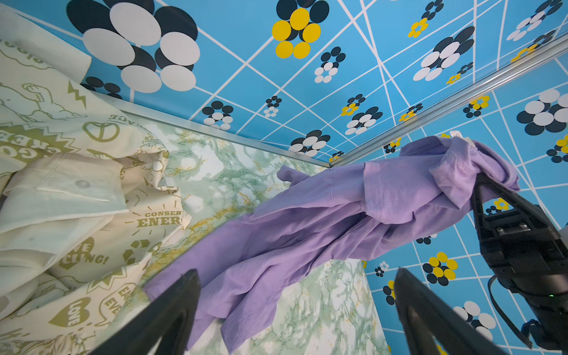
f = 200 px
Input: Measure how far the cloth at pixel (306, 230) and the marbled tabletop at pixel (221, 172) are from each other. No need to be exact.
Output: 9 inches.
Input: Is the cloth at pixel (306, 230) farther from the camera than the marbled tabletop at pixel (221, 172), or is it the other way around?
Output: The marbled tabletop.
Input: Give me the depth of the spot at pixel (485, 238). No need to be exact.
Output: 10 inches.
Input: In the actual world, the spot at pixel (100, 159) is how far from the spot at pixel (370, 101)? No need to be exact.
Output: 23 inches.
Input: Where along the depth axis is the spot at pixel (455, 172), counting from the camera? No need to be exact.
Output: 9 inches.
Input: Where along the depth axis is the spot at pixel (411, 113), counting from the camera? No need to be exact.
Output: 27 inches.
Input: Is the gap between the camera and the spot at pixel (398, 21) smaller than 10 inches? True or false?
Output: False.
